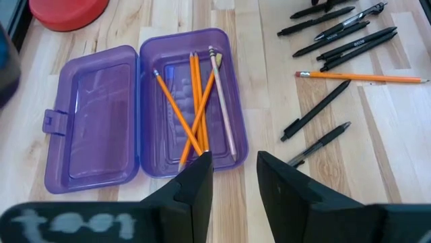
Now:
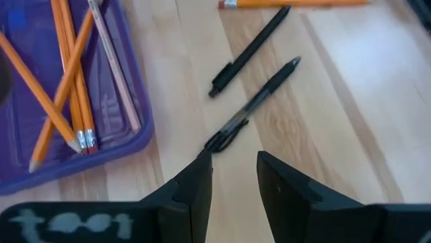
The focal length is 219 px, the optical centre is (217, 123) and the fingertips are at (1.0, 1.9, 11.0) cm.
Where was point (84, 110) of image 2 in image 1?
[205, 137]
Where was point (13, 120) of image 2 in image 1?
[168, 135]
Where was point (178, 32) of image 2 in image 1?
[265, 91]
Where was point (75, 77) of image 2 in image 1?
[201, 117]
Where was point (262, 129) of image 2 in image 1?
[313, 170]
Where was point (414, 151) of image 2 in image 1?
out of view
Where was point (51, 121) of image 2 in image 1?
[190, 141]
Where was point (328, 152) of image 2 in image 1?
[359, 194]
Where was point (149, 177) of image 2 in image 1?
[237, 187]
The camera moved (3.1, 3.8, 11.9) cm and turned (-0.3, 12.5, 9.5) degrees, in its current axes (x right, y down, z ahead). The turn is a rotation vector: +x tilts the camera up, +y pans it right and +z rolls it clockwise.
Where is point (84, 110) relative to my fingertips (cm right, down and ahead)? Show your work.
Match in image 1: (205, 137)
Lens distortion: small
Corrected for the turn = (205, 137) rotated by (0.3, -12.5, -9.5) degrees = (158, 142)
Shift in x = 158 − 84 = 74 px
Pixels from centre = 158 − 217 = -59 px
Depth = (focal length × move right − pixels from centre × move ahead) ÷ shift = (219 × 3.1 − (-59) × 11.9) ÷ 74 = (678.9 − (-702.1)) ÷ 74 = 1381 ÷ 74 = 18.7 cm
Right of the camera = (x − centre x) × depth ÷ focal length = (84 − 217) × 18.7 ÷ 219 = -11.4 cm
Down from the camera = (y − centre y) × depth ÷ focal length = (110 − 123) × 18.7 ÷ 219 = -1.1 cm
Offset = (right, down, depth) − fingertips = (-11.4, -1.1, 18.7) − (1.0, 1.9, 11.0) = (-12.4, -3.0, 7.7) cm
Is that point where the fingertips would close? no
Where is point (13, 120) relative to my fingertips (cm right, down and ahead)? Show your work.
Match in image 1: (168, 135)
Lens distortion: small
Corrected for the turn = (168, 135) rotated by (0.3, -12.5, -9.5) degrees = (117, 147)
Shift in x = 117 − 13 = 104 px
Pixels from centre = 117 − 217 = -100 px
Depth = (focal length × move right − pixels from centre × move ahead) ÷ shift = (219 × 3.1 − (-100) × 11.9) ÷ 104 = (678.9 − (-1190)) ÷ 104 = 1868.9 ÷ 104 = 18.0 cm
Right of the camera = (x − centre x) × depth ÷ focal length = (13 − 217) × 18.0 ÷ 219 = -16.8 cm
Down from the camera = (y − centre y) × depth ÷ focal length = (120 − 123) × 18.0 ÷ 219 = -0.2 cm
Offset = (right, down, depth) − fingertips = (-16.8, -0.2, 18.0) − (1.0, 1.9, 11.0) = (-17.8, -2.1, 7.0) cm
Is that point where the fingertips would close? no
